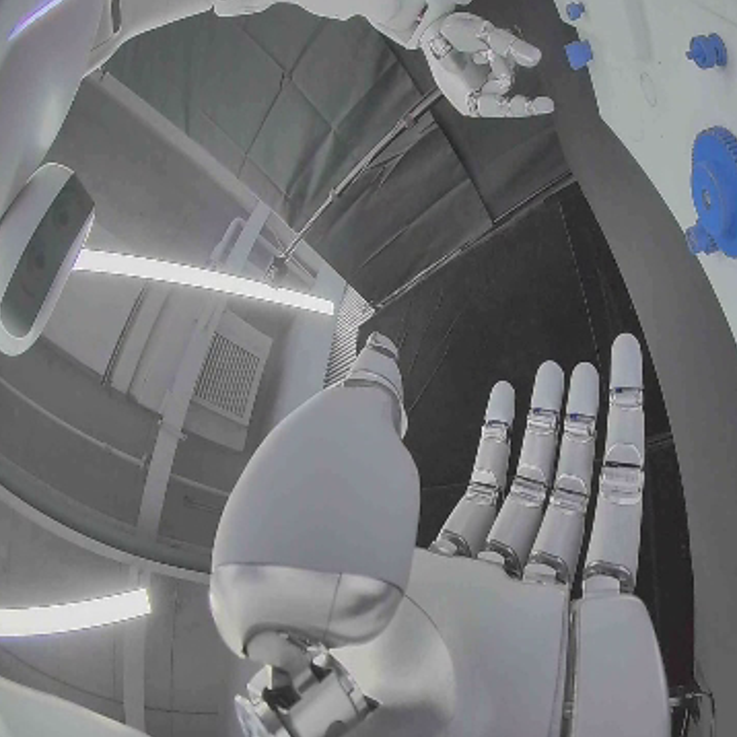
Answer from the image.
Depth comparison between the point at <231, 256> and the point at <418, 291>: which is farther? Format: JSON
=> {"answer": "point at <231, 256>"}
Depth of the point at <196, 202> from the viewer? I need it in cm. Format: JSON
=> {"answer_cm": 217.3}
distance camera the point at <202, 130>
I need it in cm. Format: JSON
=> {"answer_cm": 96.6}
